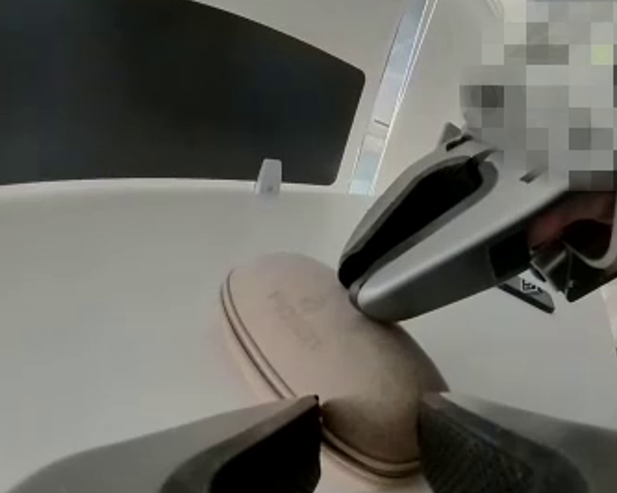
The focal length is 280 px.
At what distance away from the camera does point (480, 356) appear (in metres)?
0.203

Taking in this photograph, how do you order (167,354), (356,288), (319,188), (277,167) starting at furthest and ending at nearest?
(319,188) → (277,167) → (167,354) → (356,288)

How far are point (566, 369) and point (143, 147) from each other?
0.571 m

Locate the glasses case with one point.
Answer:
(325, 353)

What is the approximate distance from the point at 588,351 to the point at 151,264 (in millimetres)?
486

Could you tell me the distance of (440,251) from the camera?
0.095 m

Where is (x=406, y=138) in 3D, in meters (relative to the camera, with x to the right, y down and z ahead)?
(0.361, -0.423, 0.992)

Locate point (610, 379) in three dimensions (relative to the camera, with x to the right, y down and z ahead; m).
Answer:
(0.341, 0.155, 0.184)

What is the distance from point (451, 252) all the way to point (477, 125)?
0.270 ft

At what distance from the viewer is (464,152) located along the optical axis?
128 millimetres

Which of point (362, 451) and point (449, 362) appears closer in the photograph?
point (362, 451)

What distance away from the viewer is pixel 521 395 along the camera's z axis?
16.4 cm

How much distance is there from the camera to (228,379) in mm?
143

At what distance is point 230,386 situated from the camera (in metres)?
0.139

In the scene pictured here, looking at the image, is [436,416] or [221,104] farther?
[221,104]

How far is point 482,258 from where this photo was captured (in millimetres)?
88

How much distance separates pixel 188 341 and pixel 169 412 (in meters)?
0.047

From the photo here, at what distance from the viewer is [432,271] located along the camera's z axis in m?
0.095
